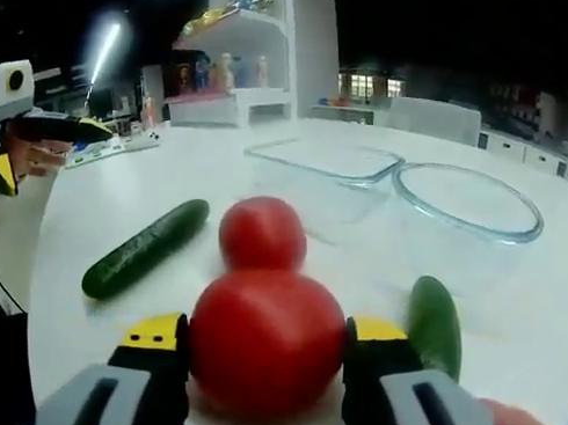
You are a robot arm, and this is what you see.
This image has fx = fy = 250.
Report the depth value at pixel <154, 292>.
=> 7 inches
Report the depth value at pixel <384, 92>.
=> 129 inches
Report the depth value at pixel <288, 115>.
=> 47 inches
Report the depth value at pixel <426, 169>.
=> 10 inches
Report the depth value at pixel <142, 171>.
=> 18 inches
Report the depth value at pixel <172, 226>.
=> 8 inches
